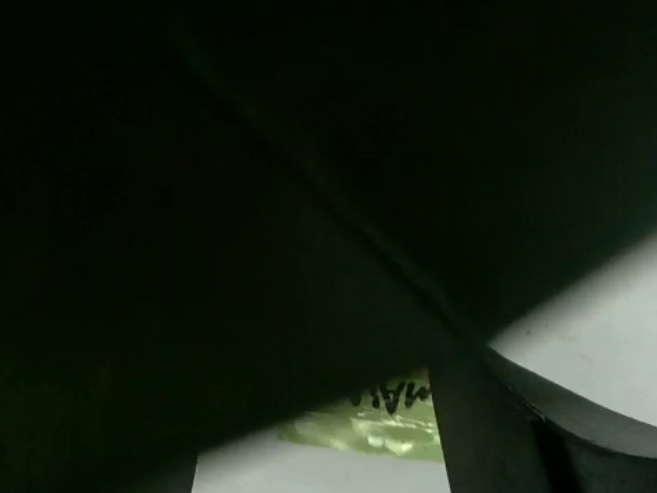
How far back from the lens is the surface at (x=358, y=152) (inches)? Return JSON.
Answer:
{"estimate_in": 8.8}
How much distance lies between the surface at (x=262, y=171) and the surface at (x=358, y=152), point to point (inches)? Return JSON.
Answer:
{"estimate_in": 1.6}
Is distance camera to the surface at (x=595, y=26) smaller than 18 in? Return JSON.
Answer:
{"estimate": true}
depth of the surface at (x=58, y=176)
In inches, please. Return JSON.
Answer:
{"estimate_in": 8.6}
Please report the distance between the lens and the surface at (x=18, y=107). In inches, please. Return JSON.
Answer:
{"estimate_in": 8.5}
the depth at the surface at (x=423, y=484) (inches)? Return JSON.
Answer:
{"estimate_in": 10.0}
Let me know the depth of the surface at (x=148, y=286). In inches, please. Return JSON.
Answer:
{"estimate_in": 8.5}
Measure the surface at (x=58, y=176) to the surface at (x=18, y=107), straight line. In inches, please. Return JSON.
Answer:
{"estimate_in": 1.2}
